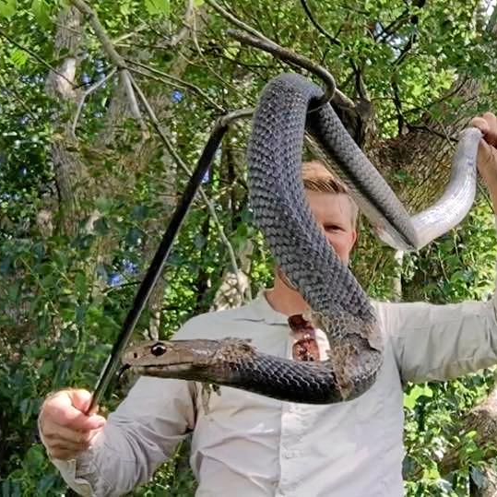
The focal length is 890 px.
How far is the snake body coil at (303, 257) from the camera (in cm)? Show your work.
Opposite edges: (303, 75), (150, 377)
Physical size ≈ 26.0 cm
Size in pixels = √((303 − 150)² + (377 − 75)²) = 339 px
Distance from the camera = focal length × physical size / size in pixels = 890 × 26.0 / 339 = 68.3 cm
